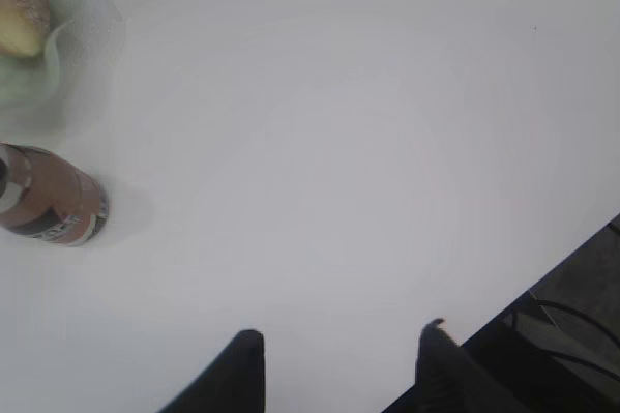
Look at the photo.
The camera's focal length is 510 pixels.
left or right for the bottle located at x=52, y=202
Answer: Left, as far as I can tell.
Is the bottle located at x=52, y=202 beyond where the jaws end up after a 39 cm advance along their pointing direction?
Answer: no
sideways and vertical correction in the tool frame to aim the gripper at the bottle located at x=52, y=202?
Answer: Shift 18.0 cm left and 2.6 cm down.
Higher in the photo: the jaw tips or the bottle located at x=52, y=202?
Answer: The bottle located at x=52, y=202 is higher in the photo.
